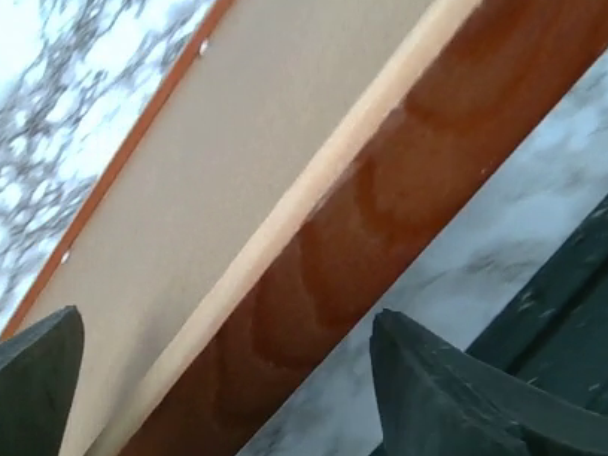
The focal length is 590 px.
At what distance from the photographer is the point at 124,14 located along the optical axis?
47.9cm

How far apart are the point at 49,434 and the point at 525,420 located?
93mm

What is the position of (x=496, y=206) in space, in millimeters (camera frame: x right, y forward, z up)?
(118, 371, 13)

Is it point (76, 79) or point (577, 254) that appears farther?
point (76, 79)

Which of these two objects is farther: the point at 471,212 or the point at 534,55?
the point at 471,212

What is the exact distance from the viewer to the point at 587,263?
1.158 feet

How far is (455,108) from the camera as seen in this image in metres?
0.081

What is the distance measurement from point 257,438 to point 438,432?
1.060ft

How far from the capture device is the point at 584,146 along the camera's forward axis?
0.360 metres

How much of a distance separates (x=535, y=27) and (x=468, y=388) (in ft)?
0.175

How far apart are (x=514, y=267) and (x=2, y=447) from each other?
0.323 m

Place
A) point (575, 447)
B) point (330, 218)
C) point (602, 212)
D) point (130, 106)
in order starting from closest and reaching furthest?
point (575, 447), point (330, 218), point (602, 212), point (130, 106)

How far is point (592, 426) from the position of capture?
0.255ft

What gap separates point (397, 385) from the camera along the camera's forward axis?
125mm

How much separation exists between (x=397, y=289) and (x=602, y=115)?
0.158 m

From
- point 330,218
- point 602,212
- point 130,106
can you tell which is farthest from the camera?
point 130,106

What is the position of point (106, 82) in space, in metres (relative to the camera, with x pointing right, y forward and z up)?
(-0.164, 0.475, 0.120)

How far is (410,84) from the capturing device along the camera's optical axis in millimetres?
78

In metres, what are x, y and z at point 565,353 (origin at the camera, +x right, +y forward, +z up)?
(0.152, 0.349, -0.074)

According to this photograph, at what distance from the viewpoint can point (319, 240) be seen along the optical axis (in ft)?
0.308

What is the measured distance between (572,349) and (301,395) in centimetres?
16.9

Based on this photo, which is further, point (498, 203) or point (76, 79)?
point (76, 79)

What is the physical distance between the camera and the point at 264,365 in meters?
0.102
